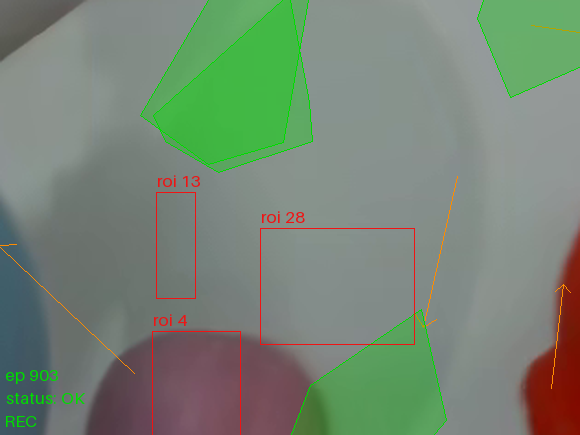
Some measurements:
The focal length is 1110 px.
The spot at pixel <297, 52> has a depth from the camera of 35.1 cm.
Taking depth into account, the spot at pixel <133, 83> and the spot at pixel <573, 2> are 18.9 cm apart.
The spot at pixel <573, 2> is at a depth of 27.7 cm.
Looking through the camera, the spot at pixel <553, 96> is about 27.4 cm away.
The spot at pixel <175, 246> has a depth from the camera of 37.1 cm.
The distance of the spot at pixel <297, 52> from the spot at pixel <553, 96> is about 10.2 cm.
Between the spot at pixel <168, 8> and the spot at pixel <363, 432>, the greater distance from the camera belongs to the spot at pixel <168, 8>.
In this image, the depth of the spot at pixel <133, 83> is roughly 41.6 cm.
